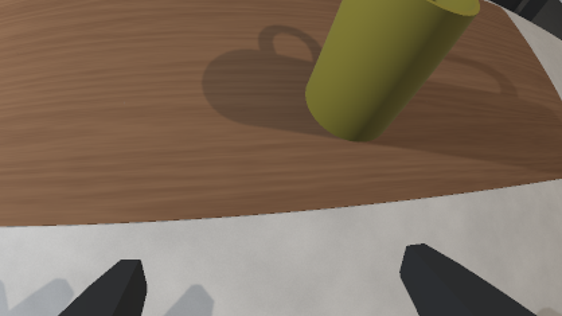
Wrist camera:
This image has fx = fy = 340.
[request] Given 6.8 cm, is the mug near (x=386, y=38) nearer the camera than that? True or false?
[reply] false
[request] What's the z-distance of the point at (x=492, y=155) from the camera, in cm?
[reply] I'd estimate 25.6 cm.
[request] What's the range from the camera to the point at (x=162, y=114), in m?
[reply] Looks like 0.203 m.
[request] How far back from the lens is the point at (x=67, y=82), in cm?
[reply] About 19.9 cm from the camera.
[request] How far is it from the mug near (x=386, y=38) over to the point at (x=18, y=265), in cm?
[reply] 22.8 cm
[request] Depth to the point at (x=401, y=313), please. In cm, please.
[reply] Roughly 17.8 cm.
